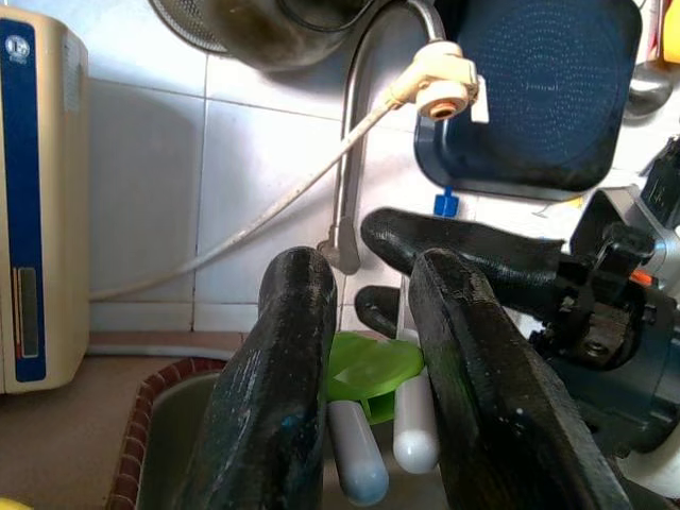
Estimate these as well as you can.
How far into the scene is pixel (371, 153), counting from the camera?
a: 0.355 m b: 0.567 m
b

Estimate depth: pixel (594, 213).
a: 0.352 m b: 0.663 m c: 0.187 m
c

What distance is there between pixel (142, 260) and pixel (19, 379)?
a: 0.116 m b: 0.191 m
b

